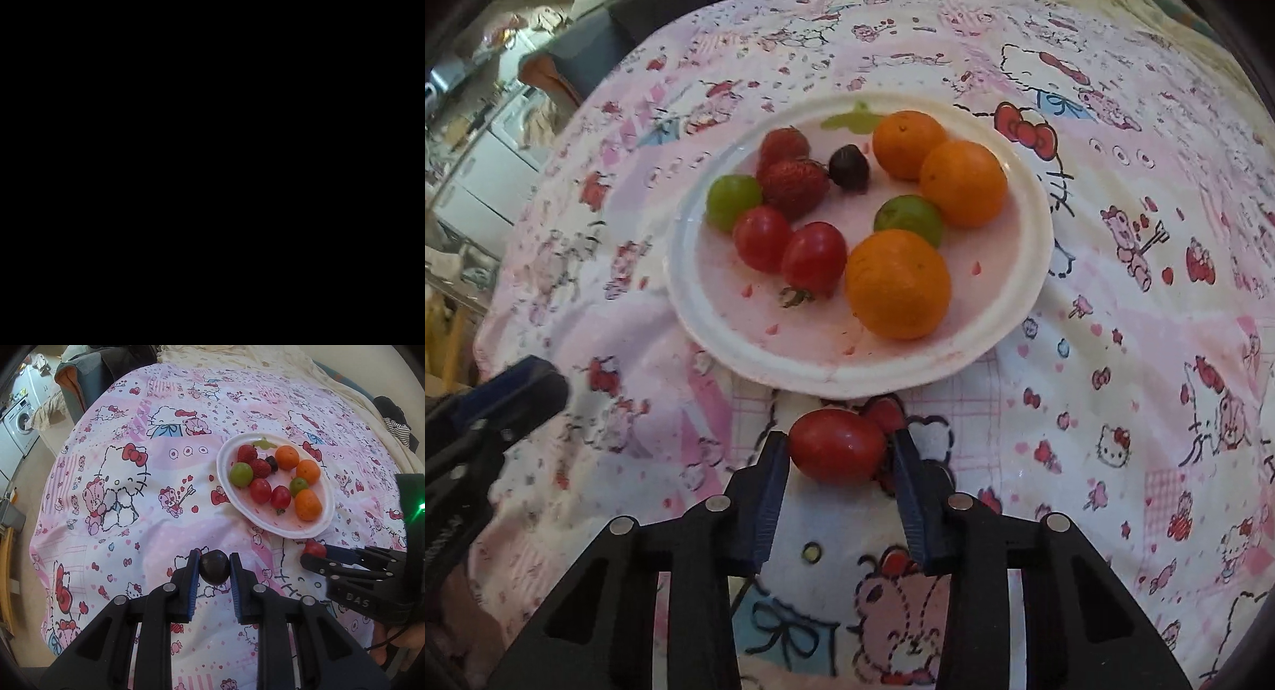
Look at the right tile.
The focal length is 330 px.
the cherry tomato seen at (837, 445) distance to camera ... 11 cm
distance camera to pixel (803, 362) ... 13 cm
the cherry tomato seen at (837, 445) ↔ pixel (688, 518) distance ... 6 cm
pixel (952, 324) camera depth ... 14 cm
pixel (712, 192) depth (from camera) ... 16 cm
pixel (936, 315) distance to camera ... 13 cm
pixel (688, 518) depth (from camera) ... 7 cm
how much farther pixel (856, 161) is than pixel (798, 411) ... 3 cm
